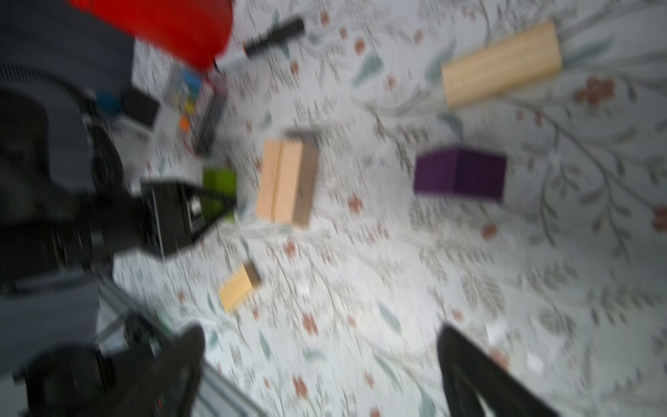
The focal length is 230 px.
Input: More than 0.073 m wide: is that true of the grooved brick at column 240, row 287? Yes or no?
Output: No
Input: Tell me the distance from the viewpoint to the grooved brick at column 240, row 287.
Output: 0.274 m.
